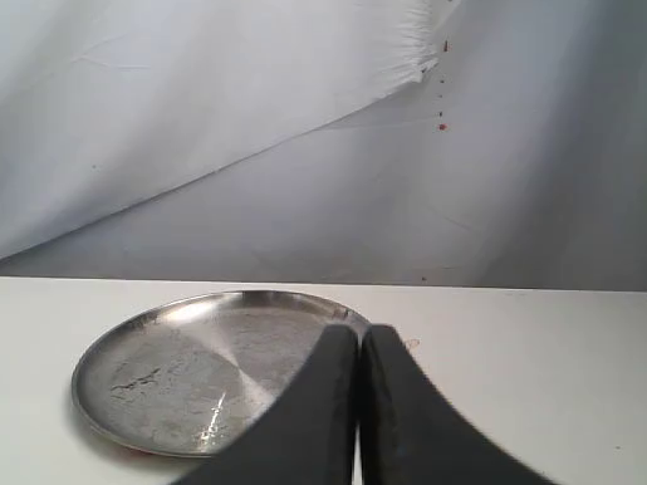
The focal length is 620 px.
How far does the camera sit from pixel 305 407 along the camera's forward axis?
0.09 m

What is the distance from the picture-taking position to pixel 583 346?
1.958 feet

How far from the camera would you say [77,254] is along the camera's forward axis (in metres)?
0.97

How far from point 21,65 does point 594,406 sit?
0.79 m

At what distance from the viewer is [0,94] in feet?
2.78

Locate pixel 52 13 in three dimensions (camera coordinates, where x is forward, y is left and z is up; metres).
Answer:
(0.810, 0.346, 0.294)

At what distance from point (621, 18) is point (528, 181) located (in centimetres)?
25.6

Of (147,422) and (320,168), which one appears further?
(320,168)

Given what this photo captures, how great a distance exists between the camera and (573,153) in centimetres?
91.2

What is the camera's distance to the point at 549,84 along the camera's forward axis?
87.8cm

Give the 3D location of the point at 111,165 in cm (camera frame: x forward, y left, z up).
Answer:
(89.8, 30.2, 11.0)

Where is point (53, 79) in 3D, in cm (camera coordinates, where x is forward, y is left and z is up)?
(84.4, 35.9, 21.7)

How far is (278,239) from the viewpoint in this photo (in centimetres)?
97.3

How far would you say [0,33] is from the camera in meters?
0.81

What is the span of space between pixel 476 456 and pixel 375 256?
0.92 meters

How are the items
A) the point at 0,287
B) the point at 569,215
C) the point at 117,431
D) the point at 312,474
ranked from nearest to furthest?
the point at 312,474 < the point at 117,431 < the point at 0,287 < the point at 569,215

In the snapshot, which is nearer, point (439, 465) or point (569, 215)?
point (439, 465)

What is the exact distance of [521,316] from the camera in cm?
65.4

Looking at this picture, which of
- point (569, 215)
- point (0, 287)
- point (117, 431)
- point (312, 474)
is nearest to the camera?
point (312, 474)

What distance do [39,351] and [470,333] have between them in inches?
16.15

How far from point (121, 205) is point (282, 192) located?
0.774 ft

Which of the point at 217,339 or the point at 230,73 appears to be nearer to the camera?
the point at 217,339

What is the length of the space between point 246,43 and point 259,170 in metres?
0.18
